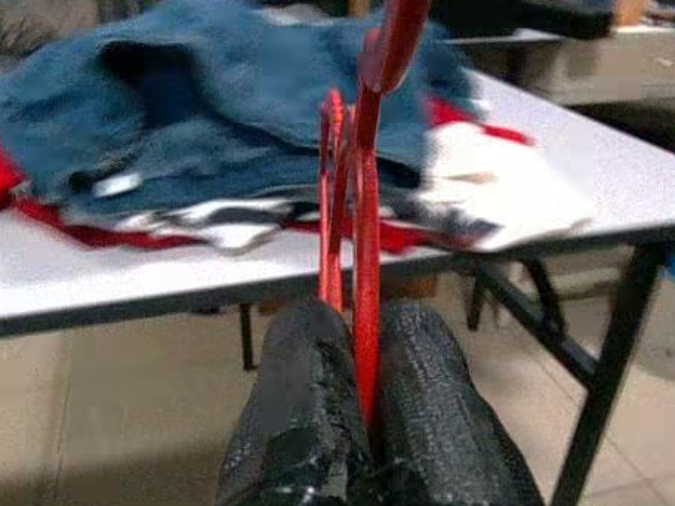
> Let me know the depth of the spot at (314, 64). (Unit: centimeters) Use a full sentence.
Relative to the camera, the spot at (314, 64) sits at a depth of 45.5 centimeters.
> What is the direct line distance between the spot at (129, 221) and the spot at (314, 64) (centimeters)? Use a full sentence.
The spot at (314, 64) lies at a distance from the spot at (129, 221) of about 18.1 centimeters.
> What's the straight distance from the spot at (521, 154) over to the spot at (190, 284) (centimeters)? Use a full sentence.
Taking depth into account, the spot at (521, 154) and the spot at (190, 284) are 29.3 centimeters apart.
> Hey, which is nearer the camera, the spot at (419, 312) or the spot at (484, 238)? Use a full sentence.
Of the spot at (419, 312) and the spot at (484, 238), the one in front from the camera's view is the spot at (419, 312).
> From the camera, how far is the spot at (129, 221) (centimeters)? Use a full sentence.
The range from the camera to the spot at (129, 221) is 38.5 centimeters.
